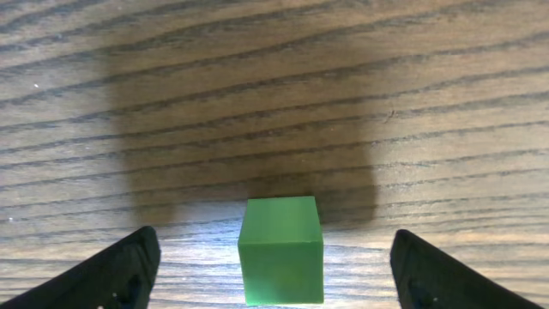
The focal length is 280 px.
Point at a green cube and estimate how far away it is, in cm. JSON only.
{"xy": [280, 249], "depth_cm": 8.6}
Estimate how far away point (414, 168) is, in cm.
10.6
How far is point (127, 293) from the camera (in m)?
0.089
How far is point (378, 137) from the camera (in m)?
0.103
